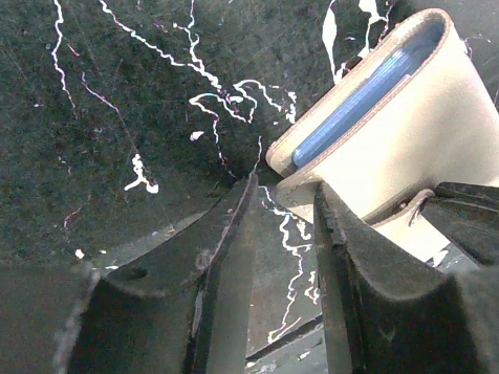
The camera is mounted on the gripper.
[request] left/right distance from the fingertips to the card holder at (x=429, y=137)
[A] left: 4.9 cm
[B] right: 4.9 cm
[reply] [B] right: 4.9 cm
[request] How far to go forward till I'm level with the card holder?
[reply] 1.3 cm
